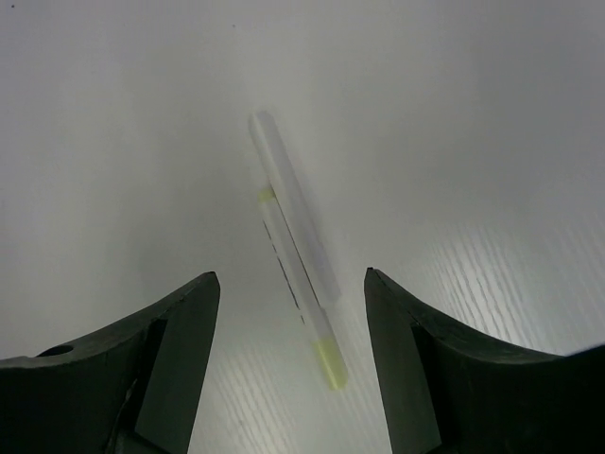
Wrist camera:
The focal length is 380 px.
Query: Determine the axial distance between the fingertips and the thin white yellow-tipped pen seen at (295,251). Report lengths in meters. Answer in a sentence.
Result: Along the gripper's pointing direction, the thin white yellow-tipped pen seen at (295,251) lies ahead of the fingertips by 0.055 meters.
